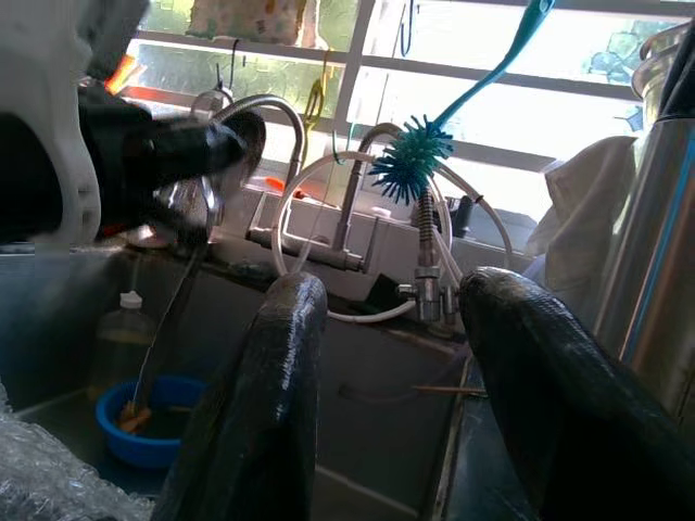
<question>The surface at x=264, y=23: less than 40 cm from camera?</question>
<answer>no</answer>
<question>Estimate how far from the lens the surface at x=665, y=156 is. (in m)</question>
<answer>Approximately 0.253 m.</answer>
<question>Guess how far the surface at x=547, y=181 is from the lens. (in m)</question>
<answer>Close to 0.449 m.</answer>
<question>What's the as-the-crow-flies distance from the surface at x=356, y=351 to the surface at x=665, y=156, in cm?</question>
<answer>It comes to 40.5 cm.</answer>
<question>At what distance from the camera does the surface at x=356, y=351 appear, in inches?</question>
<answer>Roughly 22.3 in from the viewpoint.</answer>
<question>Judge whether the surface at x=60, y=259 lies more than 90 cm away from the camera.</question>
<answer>no</answer>
